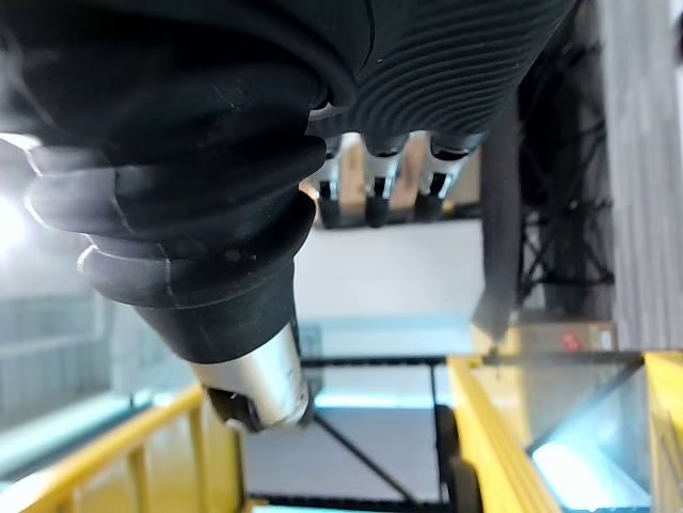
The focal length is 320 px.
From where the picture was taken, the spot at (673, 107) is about 88.1cm away.
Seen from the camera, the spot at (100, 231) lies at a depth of 5.4cm.
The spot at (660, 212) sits 95.0cm from the camera.
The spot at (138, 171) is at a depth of 5.0cm.
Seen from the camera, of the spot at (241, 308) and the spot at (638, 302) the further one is the spot at (638, 302).
